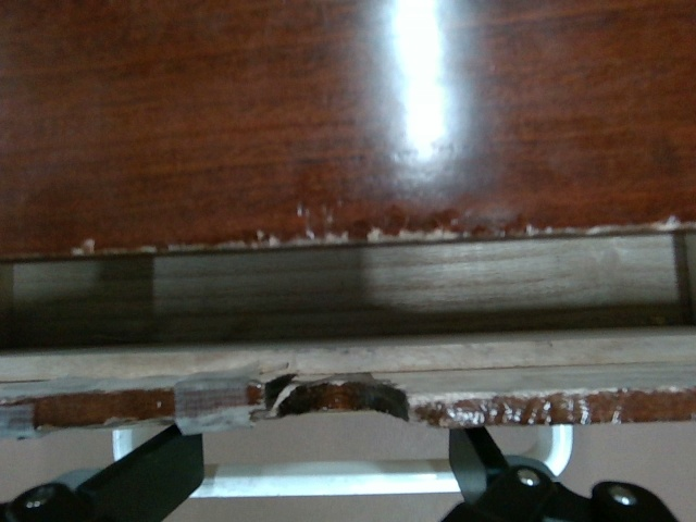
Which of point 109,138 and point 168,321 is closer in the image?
point 109,138

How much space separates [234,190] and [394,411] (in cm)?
6.7

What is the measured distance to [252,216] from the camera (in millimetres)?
104

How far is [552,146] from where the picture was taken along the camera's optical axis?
103mm

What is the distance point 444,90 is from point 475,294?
105 millimetres

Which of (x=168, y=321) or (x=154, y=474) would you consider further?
(x=168, y=321)

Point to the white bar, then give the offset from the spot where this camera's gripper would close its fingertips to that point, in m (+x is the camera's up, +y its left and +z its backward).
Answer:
[343, 477], offset (-0.030, -0.007, -0.018)

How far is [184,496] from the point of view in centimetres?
13.6

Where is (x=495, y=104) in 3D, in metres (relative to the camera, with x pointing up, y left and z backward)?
(0.040, -0.036, -0.104)

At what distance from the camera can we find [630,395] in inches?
3.79

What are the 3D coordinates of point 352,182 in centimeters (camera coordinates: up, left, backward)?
(2.1, 0.0, -10.4)

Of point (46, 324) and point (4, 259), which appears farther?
point (46, 324)

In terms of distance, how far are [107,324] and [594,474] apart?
0.32m

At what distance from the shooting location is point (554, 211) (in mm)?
101

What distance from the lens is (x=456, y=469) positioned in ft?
0.46

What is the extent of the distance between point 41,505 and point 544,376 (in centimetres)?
12.6

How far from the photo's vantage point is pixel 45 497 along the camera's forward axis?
0.10 m

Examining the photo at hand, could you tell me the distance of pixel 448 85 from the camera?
0.10 m
